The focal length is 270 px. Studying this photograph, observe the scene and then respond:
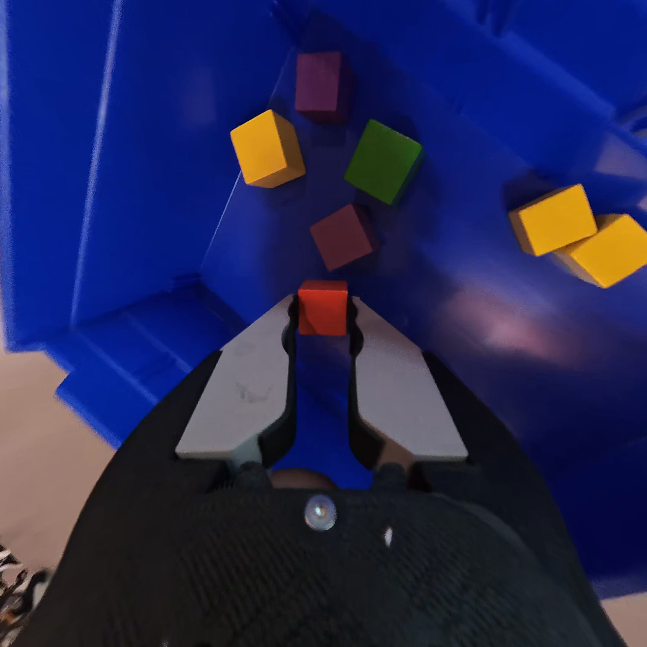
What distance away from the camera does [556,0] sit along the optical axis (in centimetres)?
5.9

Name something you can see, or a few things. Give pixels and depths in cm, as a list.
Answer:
- red cube (322, 307): 13.9 cm
- green cube (383, 161): 11.5 cm
- yellow cube (266, 149): 13.0 cm
- dark maroon cube (341, 236): 13.2 cm
- blue box (140, 175): 12.1 cm
- purple cube (317, 82): 11.8 cm

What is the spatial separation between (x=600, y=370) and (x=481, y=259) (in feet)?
0.265

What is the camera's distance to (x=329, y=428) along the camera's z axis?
197 mm

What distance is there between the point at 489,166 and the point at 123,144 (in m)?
0.156

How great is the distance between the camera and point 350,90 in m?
0.130

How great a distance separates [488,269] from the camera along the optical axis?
138 millimetres

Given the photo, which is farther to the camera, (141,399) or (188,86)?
(141,399)

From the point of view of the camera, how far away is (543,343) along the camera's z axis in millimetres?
140

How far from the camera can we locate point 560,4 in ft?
0.193

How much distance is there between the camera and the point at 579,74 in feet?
0.228

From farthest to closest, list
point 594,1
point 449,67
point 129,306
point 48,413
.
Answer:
1. point 48,413
2. point 129,306
3. point 449,67
4. point 594,1

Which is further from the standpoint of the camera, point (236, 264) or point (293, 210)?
point (236, 264)

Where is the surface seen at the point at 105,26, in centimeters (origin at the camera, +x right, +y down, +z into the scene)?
(-6.6, -9.1, 8.3)

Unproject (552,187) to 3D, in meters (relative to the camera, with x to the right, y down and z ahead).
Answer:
(0.100, -0.059, 0.119)

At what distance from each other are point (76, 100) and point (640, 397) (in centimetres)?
26.5

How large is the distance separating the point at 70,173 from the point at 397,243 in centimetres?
14.4

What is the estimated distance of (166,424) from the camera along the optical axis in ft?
0.228
